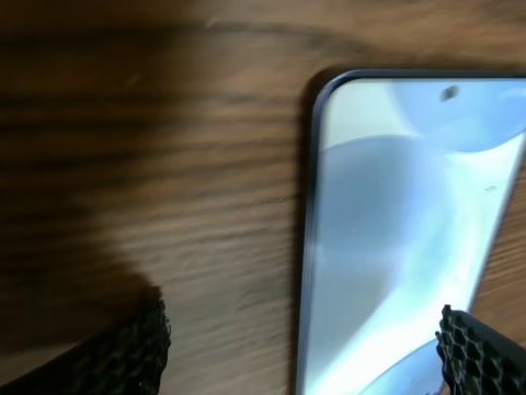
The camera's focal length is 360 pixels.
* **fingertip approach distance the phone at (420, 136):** 24 mm.
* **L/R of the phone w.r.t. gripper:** Right.
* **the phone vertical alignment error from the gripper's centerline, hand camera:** Up 45 mm.
